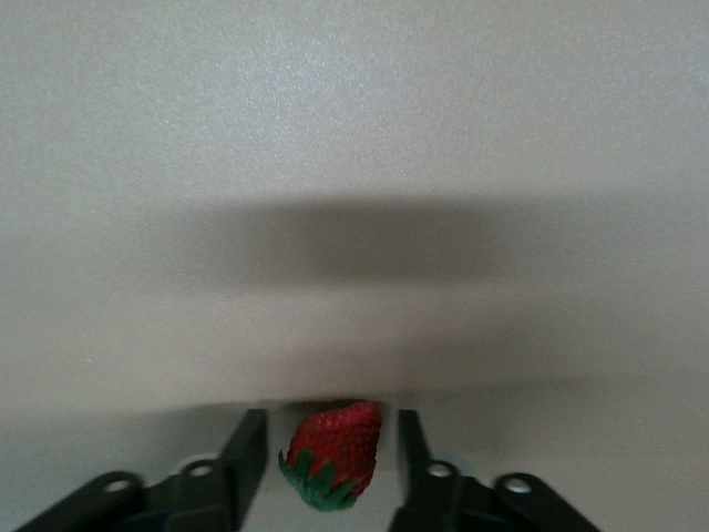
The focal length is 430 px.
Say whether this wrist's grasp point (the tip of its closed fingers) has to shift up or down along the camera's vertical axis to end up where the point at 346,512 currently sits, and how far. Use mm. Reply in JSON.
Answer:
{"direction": "down", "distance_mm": 35}

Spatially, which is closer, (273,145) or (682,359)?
(273,145)

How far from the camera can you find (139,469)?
0.165m

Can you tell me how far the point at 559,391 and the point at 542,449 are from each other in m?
0.025

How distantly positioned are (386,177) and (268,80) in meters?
0.048

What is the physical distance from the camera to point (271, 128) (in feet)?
0.449

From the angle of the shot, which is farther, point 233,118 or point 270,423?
point 270,423

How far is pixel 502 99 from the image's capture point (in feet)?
0.447

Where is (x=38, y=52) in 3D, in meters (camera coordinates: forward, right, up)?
(0.130, -0.097, 0.066)

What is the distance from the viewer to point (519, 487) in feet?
0.344

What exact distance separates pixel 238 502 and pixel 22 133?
0.133 metres

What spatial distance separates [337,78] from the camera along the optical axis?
13.4 cm

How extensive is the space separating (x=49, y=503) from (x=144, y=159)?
141mm

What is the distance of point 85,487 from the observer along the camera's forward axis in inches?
4.19

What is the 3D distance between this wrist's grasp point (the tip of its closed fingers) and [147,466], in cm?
7.2

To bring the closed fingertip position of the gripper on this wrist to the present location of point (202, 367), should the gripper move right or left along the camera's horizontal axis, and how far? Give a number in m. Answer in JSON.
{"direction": "left", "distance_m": 0.046}

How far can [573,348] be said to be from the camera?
157 millimetres

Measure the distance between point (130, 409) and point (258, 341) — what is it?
0.056m

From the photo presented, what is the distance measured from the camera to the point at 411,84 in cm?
13.5

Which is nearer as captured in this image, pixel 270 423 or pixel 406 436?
pixel 406 436

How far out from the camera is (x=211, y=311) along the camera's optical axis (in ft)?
0.495

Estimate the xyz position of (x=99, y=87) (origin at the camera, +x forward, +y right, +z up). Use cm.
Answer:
(13.3, -8.1, 5.7)

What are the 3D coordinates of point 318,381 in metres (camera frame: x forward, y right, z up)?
(0.158, -0.015, -0.041)

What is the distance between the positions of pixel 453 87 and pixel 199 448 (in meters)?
0.158

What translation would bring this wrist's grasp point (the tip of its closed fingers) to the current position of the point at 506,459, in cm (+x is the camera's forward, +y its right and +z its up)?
(0.3, 6.9, -1.2)
